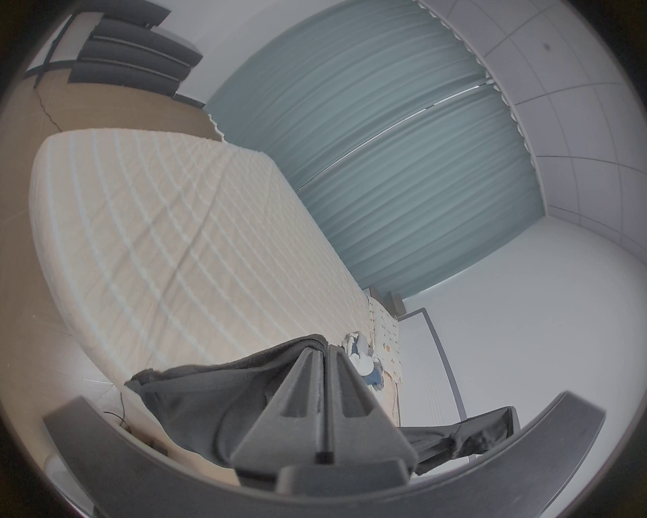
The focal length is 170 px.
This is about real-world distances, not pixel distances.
est. distance the spot at 258,169 to the spot at 419,184: 4.6 feet
camera range to the spot at 189,343: 1.0 feet
the spot at 184,153 observed depth: 1.6 feet
viewer distance to the spot at 382,108: 4.1 feet
camera-nearest of the spot at 419,184 and the spot at 258,169: the spot at 258,169
depth at the spot at 422,321: 4.9 feet
distance between the spot at 189,343 and the spot at 184,153: 2.2 feet
